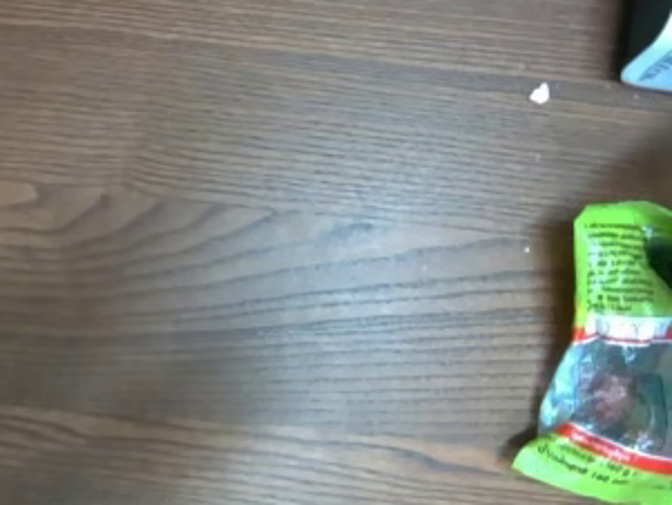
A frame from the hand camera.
- how far between pixel (175,164) and pixel (351,342)
(1) 0.084 m (2) 0.141 m
- 2
- How far is pixel (175,164) from me, looking through this camera?
(1) 0.403 m (2) 0.217 m (3) 0.747 m
- 1
- Work out how far pixel (351,342) is from the camera's viewpoint.
(1) 0.411 m (2) 0.769 m
- 1
- Could you estimate how far pixel (164,385) is from the camera?
(1) 0.243 m (2) 0.393 m (3) 0.637 m (4) 0.150 m
- 2
- Less than 0.22 m between the lens and pixel (371,430)?
(1) Yes (2) No
- 2
- How far back from the lens is pixel (490,92)?
(1) 0.434 m (2) 0.767 m (3) 0.245 m
- 1
- What's the depth of pixel (670,14) in this frame?
(1) 0.642 m (2) 0.237 m (3) 0.390 m (4) 0.144 m
- 3
